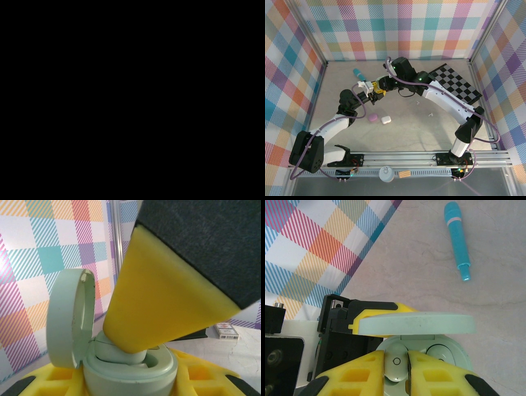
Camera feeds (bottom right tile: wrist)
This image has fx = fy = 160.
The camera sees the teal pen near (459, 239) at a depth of 0.405 m.
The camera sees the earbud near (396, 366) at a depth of 0.087 m.
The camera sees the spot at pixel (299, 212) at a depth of 0.461 m.
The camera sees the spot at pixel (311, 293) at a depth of 0.594 m.
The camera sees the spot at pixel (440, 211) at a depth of 0.503 m.
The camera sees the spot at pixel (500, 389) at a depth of 0.295 m.
